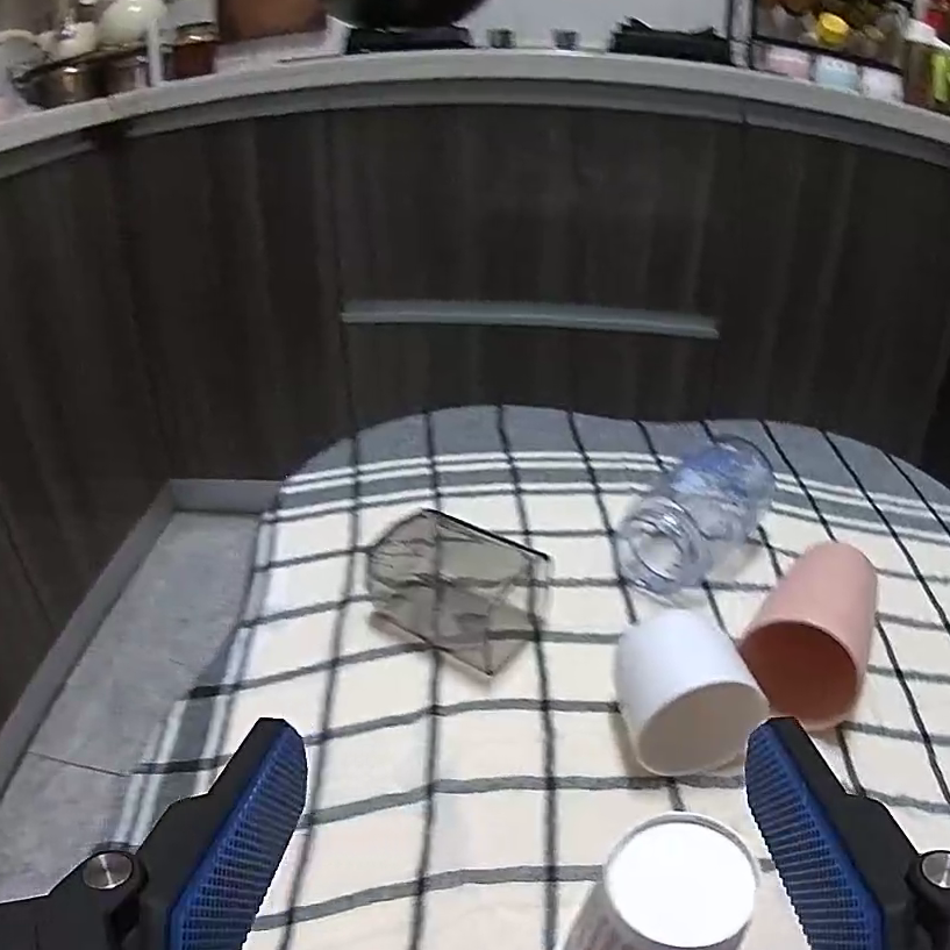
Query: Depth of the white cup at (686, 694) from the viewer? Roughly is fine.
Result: 32 cm
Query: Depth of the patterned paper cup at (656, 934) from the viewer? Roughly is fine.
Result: 19 cm
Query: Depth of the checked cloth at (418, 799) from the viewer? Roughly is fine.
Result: 34 cm
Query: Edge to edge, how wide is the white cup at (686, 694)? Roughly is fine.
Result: 7 cm
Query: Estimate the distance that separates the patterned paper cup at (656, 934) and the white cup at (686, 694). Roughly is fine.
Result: 14 cm
